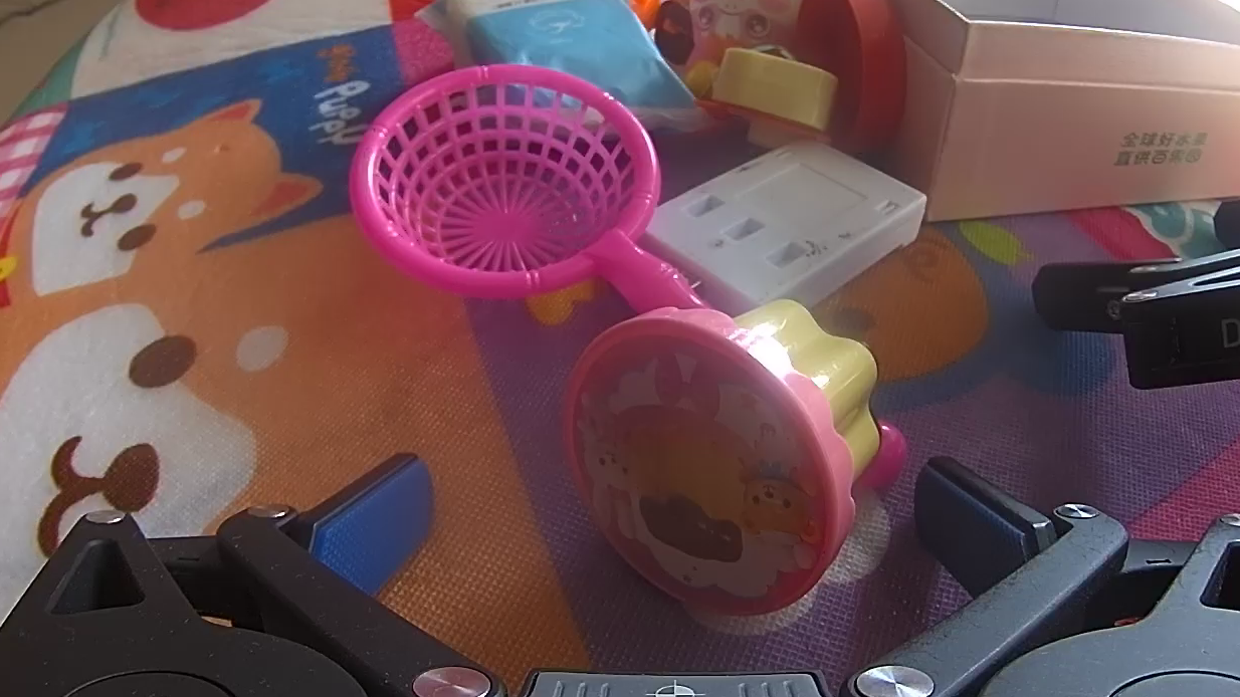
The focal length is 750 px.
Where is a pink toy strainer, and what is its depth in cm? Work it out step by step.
Pixel: (502, 184)
Edges: (350, 168), (660, 196)
Size in the image = √((660 − 350)² + (196 − 168)²) = 311 px
True size ≈ 8.2 cm
Depth = focal length × true size / size in the image = 750 × 8.2 / 311 = 19.8 cm
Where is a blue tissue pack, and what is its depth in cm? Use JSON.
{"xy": [568, 45], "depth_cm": 23.8}
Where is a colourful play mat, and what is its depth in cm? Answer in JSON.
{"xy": [166, 246], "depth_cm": 22.1}
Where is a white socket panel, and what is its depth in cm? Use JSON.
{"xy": [786, 219], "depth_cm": 20.1}
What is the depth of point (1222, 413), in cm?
16.6
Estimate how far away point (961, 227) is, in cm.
23.1
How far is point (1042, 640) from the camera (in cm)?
7.1
